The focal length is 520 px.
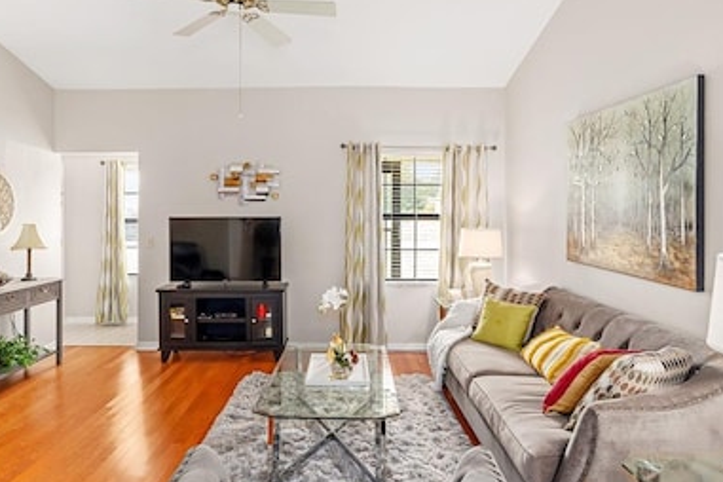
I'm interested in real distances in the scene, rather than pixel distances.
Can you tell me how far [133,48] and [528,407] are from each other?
444 centimetres

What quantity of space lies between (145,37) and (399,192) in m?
2.93

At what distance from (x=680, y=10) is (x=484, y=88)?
2.78 m

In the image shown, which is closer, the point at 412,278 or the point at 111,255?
the point at 412,278

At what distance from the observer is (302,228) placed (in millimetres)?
5561

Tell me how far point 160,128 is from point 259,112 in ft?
3.55

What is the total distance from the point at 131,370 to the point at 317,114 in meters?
3.11

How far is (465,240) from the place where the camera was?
5.07 metres

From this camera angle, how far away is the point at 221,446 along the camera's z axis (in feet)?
10.6

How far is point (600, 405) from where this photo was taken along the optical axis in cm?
219

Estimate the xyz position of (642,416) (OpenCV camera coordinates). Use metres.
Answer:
(1.11, 0.69, 2.17)

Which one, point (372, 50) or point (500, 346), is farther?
point (372, 50)

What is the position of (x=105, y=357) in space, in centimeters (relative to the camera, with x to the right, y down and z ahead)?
(-260, 117, 528)

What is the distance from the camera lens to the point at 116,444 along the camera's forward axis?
10.9 ft

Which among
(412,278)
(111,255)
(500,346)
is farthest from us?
(111,255)

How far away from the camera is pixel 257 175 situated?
216 inches

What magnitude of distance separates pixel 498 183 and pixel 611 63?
2.20 m

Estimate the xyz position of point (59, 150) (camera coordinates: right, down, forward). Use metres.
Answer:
(-3.28, -0.99, 5.50)

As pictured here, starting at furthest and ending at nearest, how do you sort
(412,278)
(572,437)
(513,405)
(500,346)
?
(412,278), (500,346), (513,405), (572,437)

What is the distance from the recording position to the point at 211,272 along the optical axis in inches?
209

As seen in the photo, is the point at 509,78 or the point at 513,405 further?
the point at 509,78

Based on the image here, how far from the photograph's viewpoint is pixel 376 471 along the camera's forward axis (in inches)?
115

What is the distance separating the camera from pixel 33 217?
17.1ft
